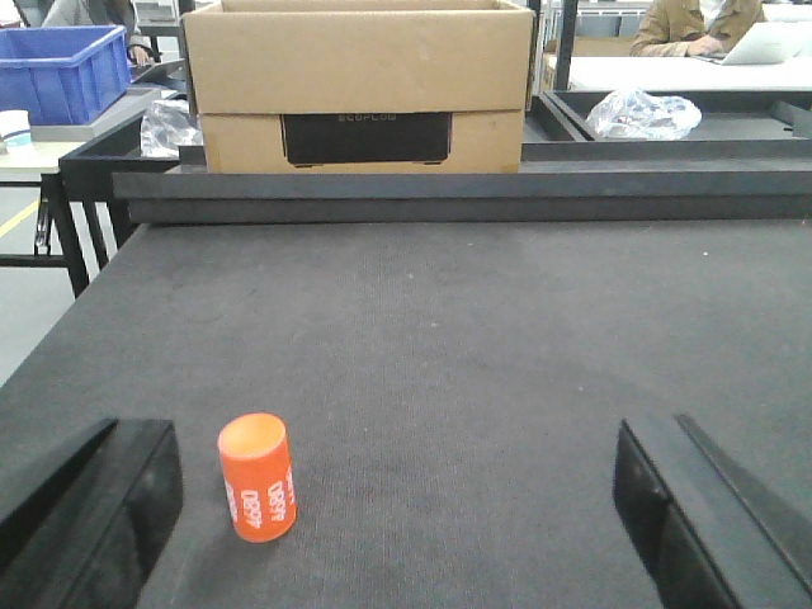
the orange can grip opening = 0.044 meters.
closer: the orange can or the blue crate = The orange can.
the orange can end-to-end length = 0.088 meters.
